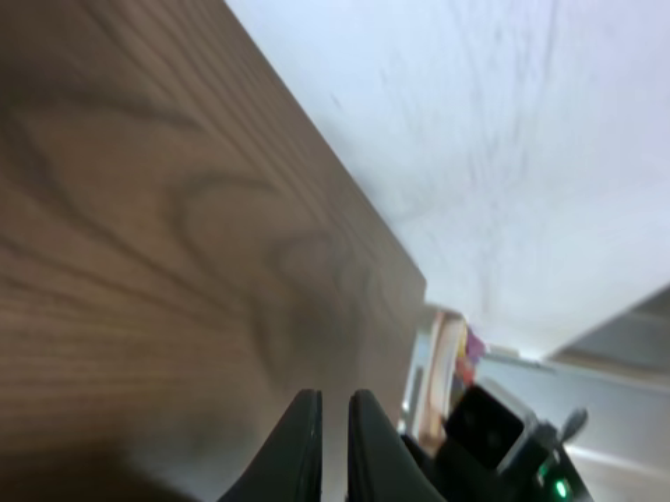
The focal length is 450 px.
Is the surface at 95,20 more remote from the camera than the surface at 665,407? Write 1 for yes and 0 for no. 0
Range to the surface at 507,117? Reply in plain English. I'd say 321 mm.
The surface at 525,237 vs the surface at 70,148: is the first one nearer the camera? Write 1 for yes and 0 for no. 0
What depth does the camera see the surface at 124,331 at? Reply in plain English. The depth is 204 mm.
Along the viewing direction, how far away is the surface at 16,371? Reply in plain English. About 160 mm.
